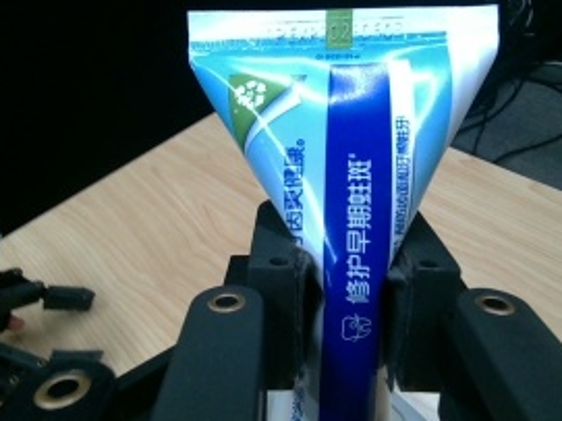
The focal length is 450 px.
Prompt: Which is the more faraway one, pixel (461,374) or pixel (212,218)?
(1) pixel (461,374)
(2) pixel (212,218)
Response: 2

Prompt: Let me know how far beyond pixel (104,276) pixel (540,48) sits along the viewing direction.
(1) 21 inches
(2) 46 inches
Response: 2

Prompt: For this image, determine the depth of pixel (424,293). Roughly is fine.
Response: 3 inches

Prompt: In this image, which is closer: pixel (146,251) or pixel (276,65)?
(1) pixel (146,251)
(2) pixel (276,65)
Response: 2

